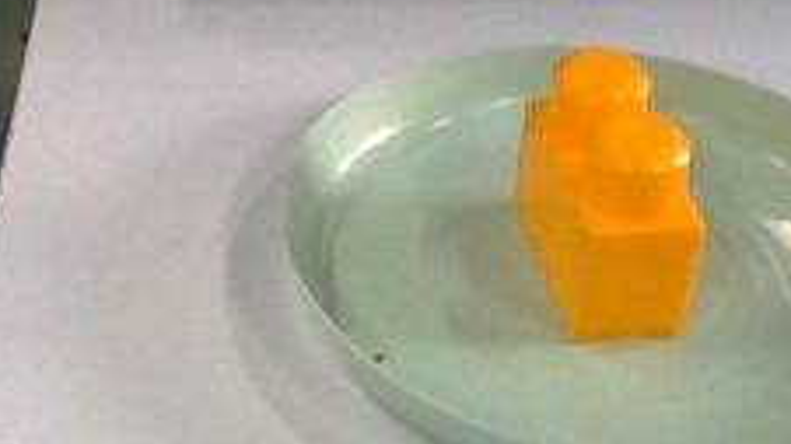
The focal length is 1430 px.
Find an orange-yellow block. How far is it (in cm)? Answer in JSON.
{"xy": [603, 162], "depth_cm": 35.0}
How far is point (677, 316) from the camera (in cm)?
36.4
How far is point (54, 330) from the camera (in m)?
0.37
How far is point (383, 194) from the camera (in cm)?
41.5
